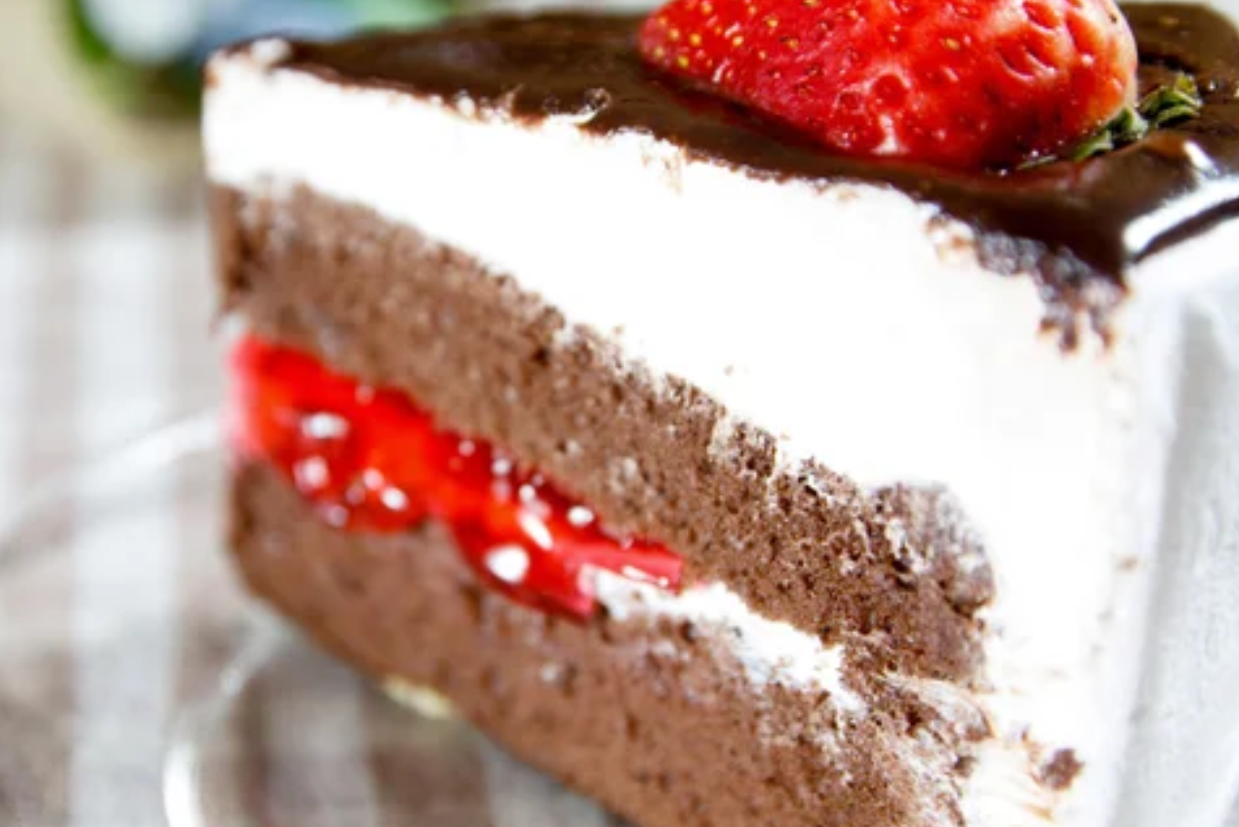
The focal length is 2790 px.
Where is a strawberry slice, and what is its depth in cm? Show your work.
Location: (911, 50)
Opposite edges: (640, 35), (1135, 61)
Span in pixels = √((1135 - 640)² + (61 - 35)²) = 496 px
True span ≈ 3.6 cm
Depth = focal length · true span / span in pixels = 2790 · 3.6 / 496 = 20.2 cm
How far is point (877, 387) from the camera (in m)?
0.201
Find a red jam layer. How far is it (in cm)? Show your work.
Location: (426, 483)
Opposite edges: (233, 379), (676, 588)
Span in pixels = √((676 - 233)² + (588 - 379)²) = 490 px
True span ≈ 4.3 cm
Depth = focal length · true span / span in pixels = 2790 · 4.3 / 490 = 24.5 cm
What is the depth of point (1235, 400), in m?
0.195
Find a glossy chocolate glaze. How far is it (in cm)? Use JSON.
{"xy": [997, 207], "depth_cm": 19.1}
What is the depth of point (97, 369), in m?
0.330
